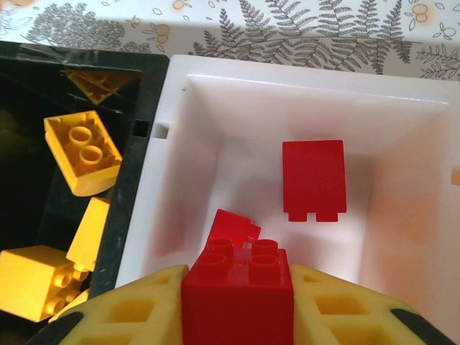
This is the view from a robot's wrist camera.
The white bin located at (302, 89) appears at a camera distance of 4.3 inches.
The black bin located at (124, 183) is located 2.3 inches from the end effector's fingertips.
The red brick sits 0.9 inches from the gripper's fingertips.
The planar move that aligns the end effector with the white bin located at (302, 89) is 1.1 inches right and 2.1 inches up.
